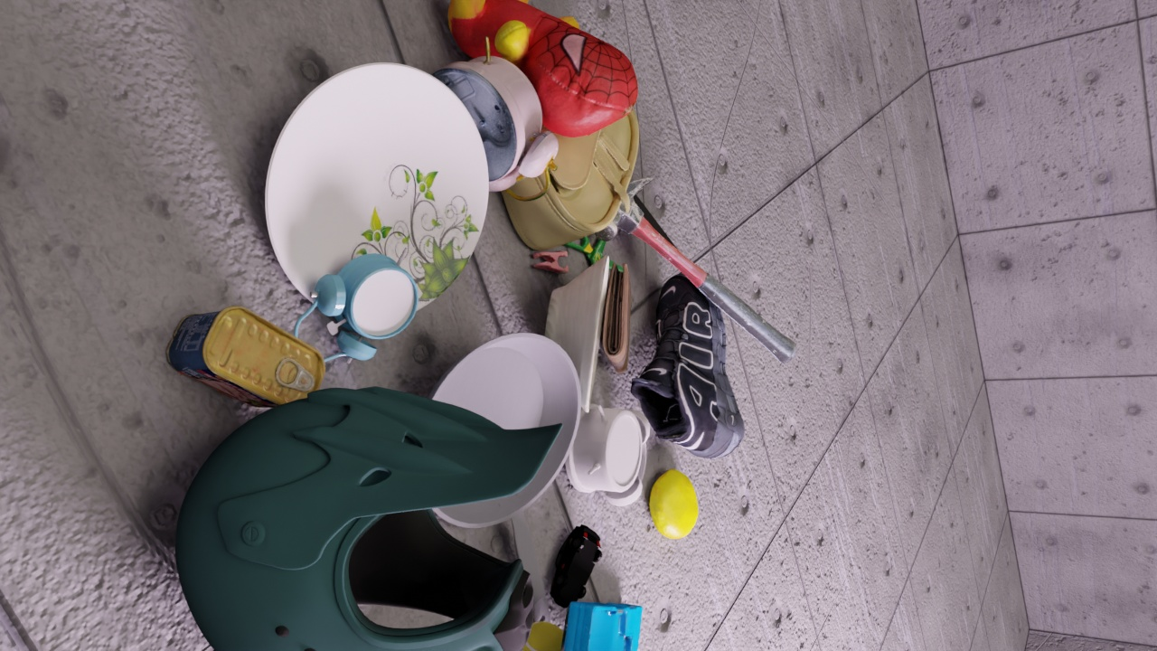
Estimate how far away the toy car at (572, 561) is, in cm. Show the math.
Edge pixels: (590, 528), (557, 604)
Physical size ≈ 9.5 cm
Size in pixels = √((590 - 557)² + (604 - 528)²) = 83 px
Focal length ≈ 830 px
Depth = focal length × physical size / size in pixels = 830 × 9.5 / 83 = 95.0 cm
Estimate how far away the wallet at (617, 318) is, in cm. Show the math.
Edge pixels: (618, 264), (616, 371)
Physical size ≈ 13.3 cm
Size in pixels = √((618 - 616)² + (371 - 264)²) = 107 px
Depth = focal length × physical size / size in pixels = 830 × 13.3 / 107 = 103.2 cm
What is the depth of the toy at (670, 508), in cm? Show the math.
Edge pixels: (673, 469), (673, 539)
Physical size ≈ 9.5 cm
Size in pixels = 539 - 469 = 70 px
Depth = focal length × physical size / size in pixels = 830 × 9.5 / 70 = 112.6 cm
